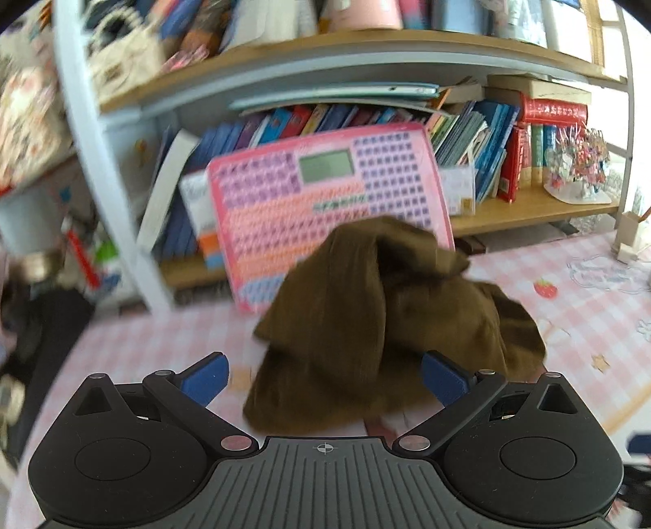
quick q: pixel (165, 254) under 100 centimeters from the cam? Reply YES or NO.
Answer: YES.
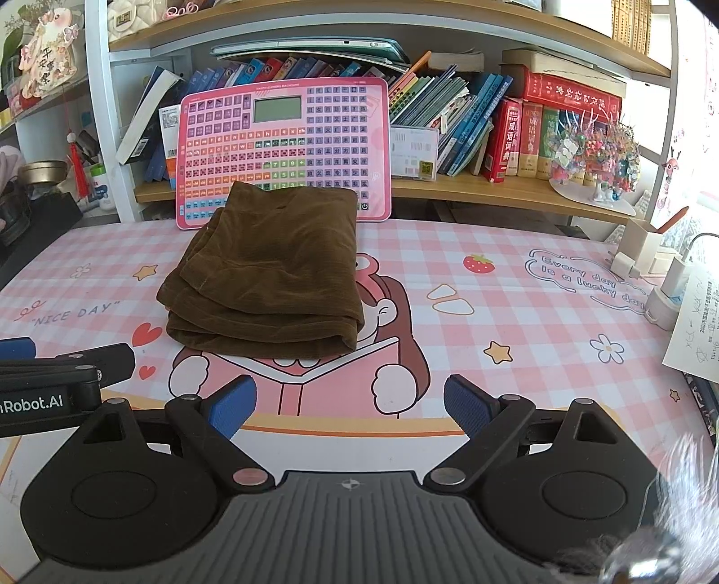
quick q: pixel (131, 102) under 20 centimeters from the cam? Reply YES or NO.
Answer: NO.
